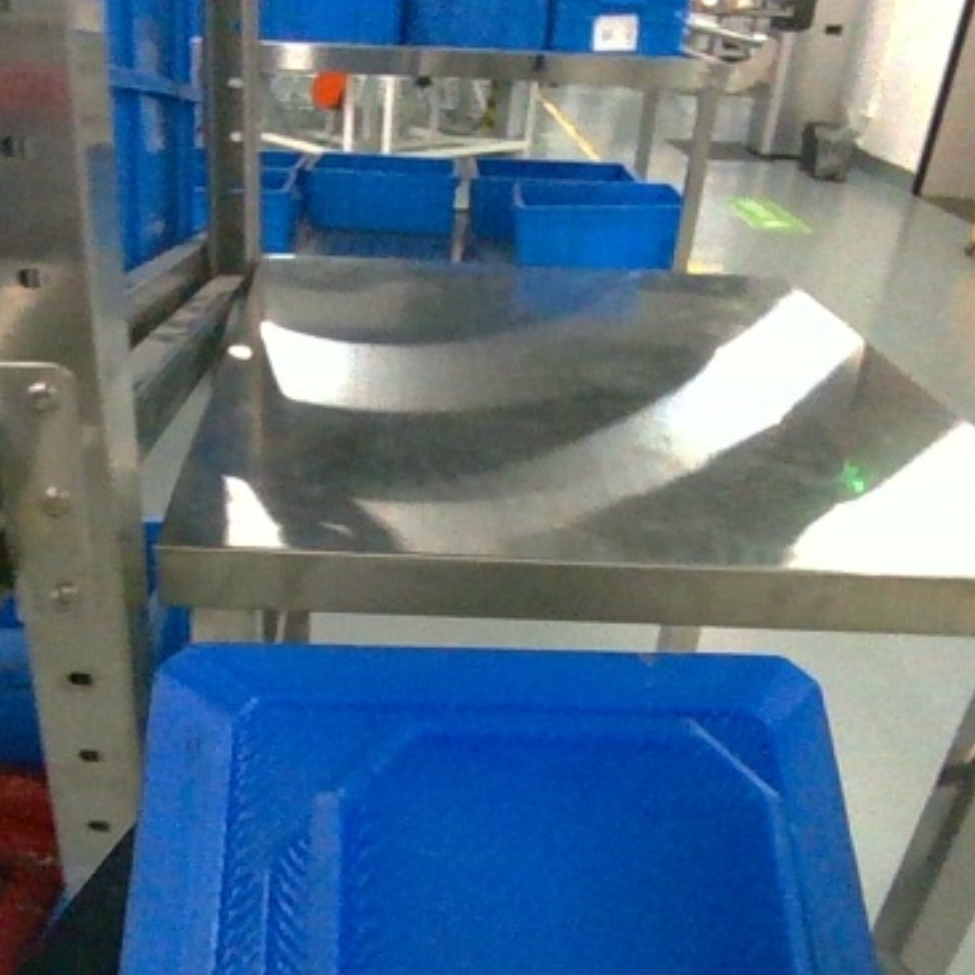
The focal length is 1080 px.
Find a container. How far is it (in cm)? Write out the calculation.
Pixel: (491, 917)
Endpoints: (129, 921), (864, 921)
Size in the image = 864 − 129 = 735 px
Actual size ≈ 4.4 cm
Depth = focal length × actual size ÷ size in the image = 1080 × 4.4 ÷ 735 = 6.5 cm
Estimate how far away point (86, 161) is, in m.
0.410
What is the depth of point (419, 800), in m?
0.067
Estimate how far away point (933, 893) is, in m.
0.711
